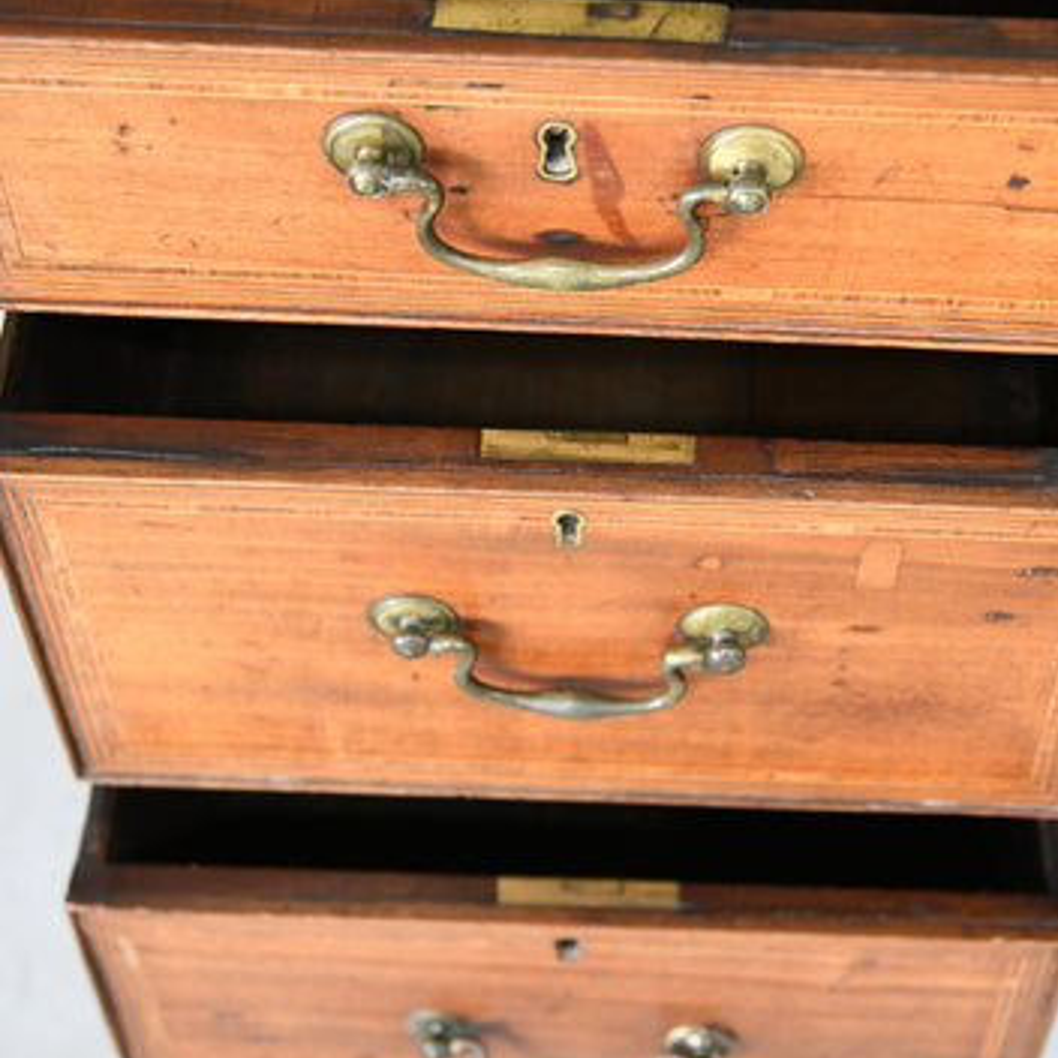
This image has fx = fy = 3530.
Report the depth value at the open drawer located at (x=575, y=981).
109.8 cm
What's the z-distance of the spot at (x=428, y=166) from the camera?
90.5 cm
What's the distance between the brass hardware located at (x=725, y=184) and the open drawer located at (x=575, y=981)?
30.8 cm
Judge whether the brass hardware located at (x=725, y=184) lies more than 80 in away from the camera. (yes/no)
no
